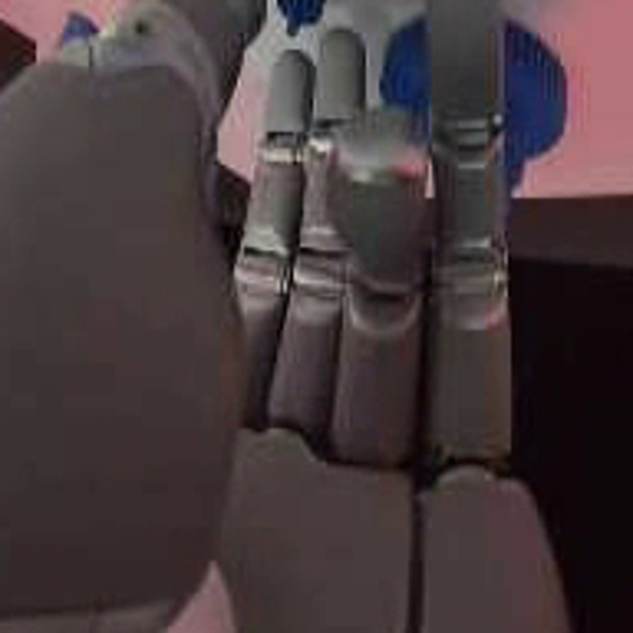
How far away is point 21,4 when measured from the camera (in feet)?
0.61

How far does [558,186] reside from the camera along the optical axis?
0.18 meters

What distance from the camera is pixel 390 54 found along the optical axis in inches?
5.12

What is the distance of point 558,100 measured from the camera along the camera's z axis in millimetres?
118

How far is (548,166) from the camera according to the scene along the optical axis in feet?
0.56
